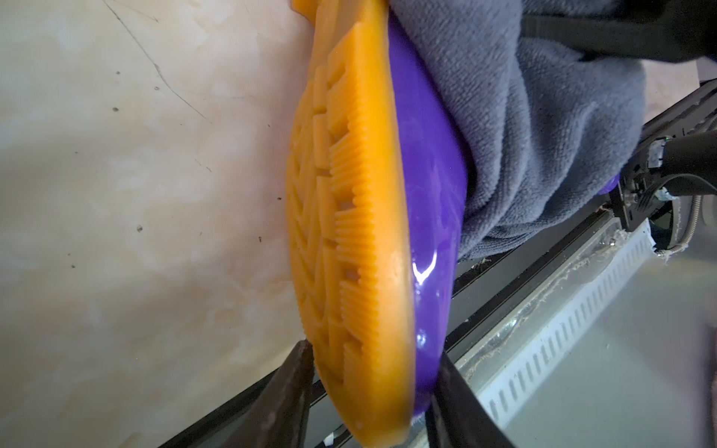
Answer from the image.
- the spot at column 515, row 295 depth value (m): 0.20
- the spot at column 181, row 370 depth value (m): 0.11
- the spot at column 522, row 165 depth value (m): 0.09
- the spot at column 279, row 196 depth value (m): 0.13
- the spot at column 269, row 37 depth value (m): 0.13
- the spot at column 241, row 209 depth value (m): 0.12
